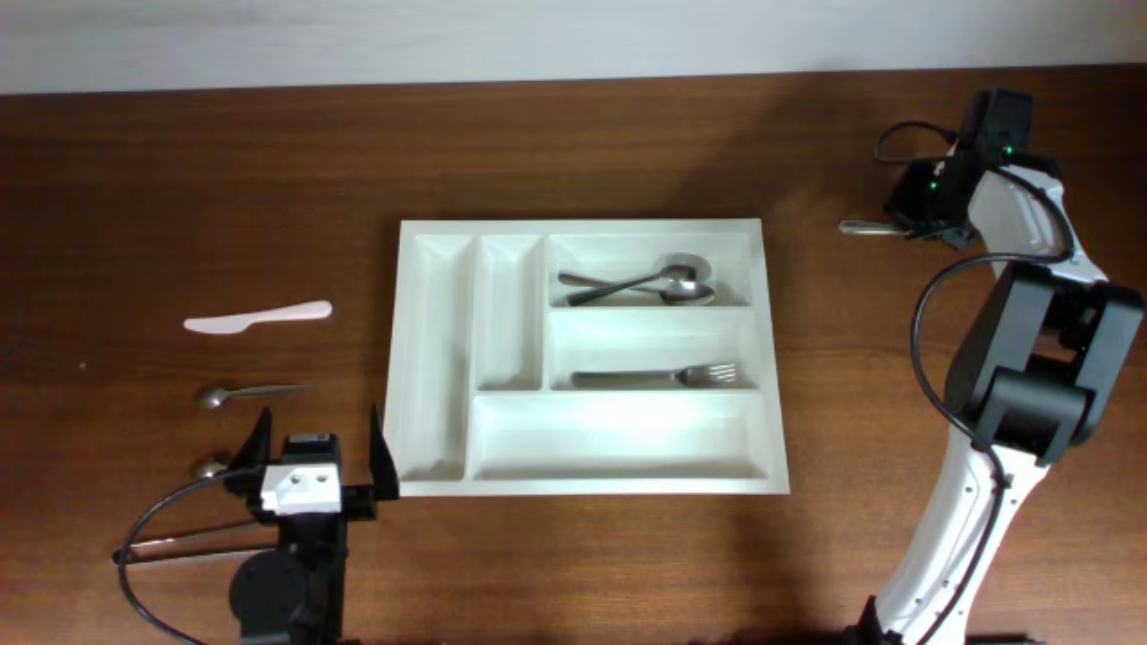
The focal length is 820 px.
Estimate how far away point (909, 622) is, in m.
0.67
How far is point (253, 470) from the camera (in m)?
0.71
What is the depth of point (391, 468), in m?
0.72
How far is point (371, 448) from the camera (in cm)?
72.6
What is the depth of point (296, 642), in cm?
59.3
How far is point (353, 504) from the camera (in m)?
0.71
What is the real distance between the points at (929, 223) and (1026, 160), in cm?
17.7
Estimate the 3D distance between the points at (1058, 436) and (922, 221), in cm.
38.9
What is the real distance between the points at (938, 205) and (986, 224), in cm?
15.6
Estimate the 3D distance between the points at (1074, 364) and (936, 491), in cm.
14.4
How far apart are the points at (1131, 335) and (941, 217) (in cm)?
33.5
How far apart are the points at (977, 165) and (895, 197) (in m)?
0.17
